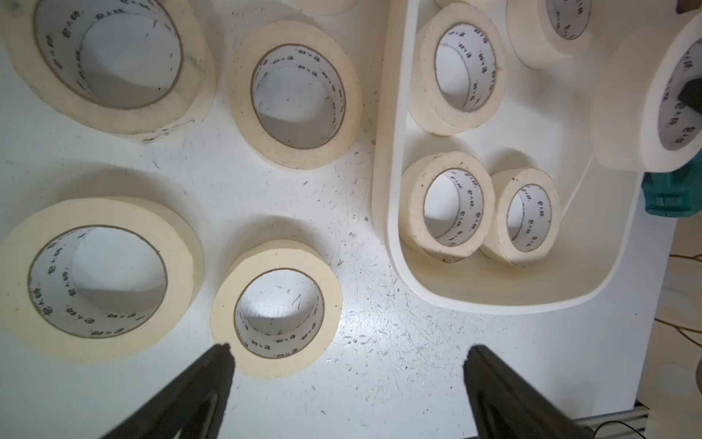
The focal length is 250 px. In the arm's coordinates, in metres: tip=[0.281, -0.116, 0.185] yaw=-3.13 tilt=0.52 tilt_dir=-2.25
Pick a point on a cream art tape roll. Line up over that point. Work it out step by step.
Cream art tape roll: at (81, 322)
Going straight down, the gripper lands at: (297, 267)
Gap right in the picture ~ -0.161 m
Gap up in the picture ~ -0.030 m
Picture right, in the arm's axes = (cos(yaw), sin(yaw)) = (cos(-3.13), sin(-3.13)) = (-1.000, -0.012)
Picture up, in the arm's axes = (-sin(yaw), cos(yaw)) = (0.012, -1.000)
Move = gap right * picture right + gap up * picture up = -0.161 * (-1.000, -0.012) + (-0.030) * (0.012, -1.000) = (0.161, 0.032) m
Target = tip + move = (0.281, -0.116) + (0.161, 0.032) = (0.442, -0.084) m
Length of the move = sqrt(0.161**2 + 0.032**2) = 0.164 m
Lined up before the move (within 0.02 m)? 0.164 >= 0.02, so no
